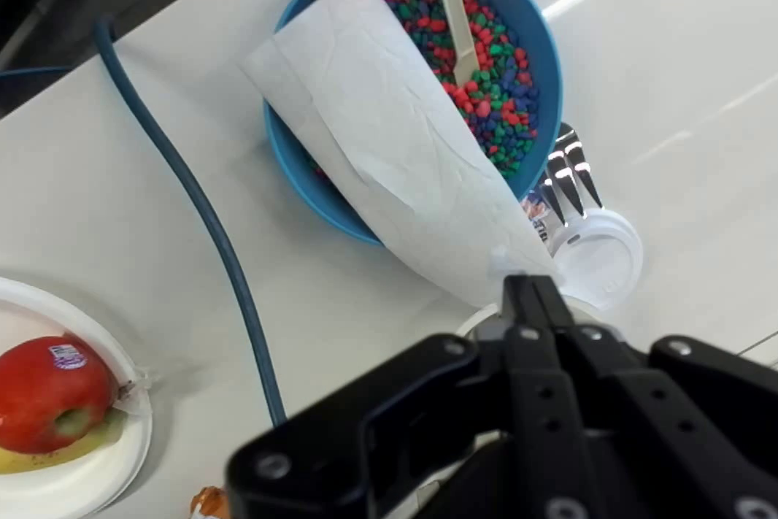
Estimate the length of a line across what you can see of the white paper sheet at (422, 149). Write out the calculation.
Actual span ≈ 8.2 cm
Opposite edges: (352, 205), (461, 119)
Apparent span = √((461 − 352)² + (205 − 119)²) = 139 px
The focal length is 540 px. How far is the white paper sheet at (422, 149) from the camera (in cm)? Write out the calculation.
Distance from the camera = focal length × actual span / apparent span = 540 × 8.2 / 139 = 31.9 cm
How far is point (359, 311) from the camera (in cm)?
42.5
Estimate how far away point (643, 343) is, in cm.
47.0
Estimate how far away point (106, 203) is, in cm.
37.2
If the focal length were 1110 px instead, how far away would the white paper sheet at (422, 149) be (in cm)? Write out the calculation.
Distance from the camera = focal length × actual span / apparent span = 1110 × 8.2 / 139 = 65.5 cm
